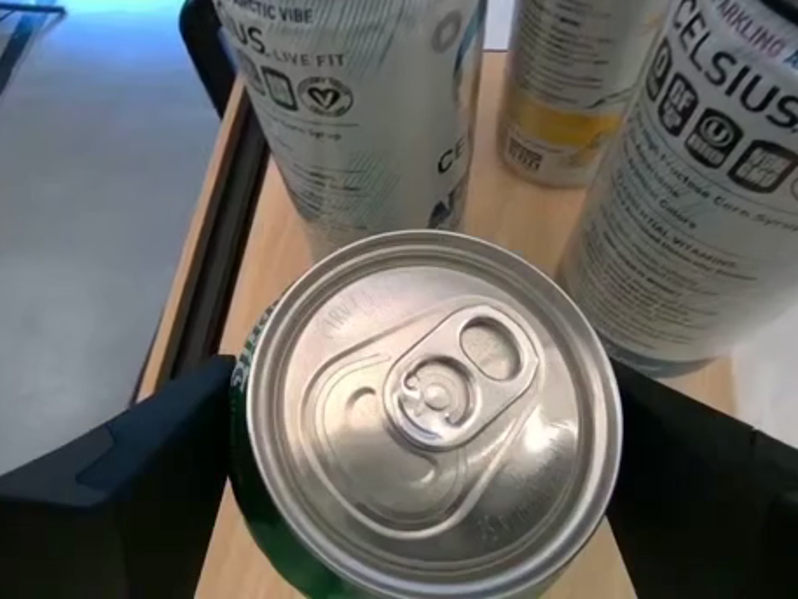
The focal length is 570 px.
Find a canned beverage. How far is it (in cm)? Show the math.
Location: (428, 407)
Edges: (234, 411), (618, 418)
Size in the image = √((618 - 234)² + (418 - 411)²) = 384 px
Real size ≈ 5.6 cm
Depth = focal length × real size / size in the image = 570 × 5.6 / 384 = 8.3 cm
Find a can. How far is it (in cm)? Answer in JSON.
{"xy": [355, 41], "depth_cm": 9.9}
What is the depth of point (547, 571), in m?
0.074
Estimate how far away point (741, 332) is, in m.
0.140
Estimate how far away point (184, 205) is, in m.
1.324
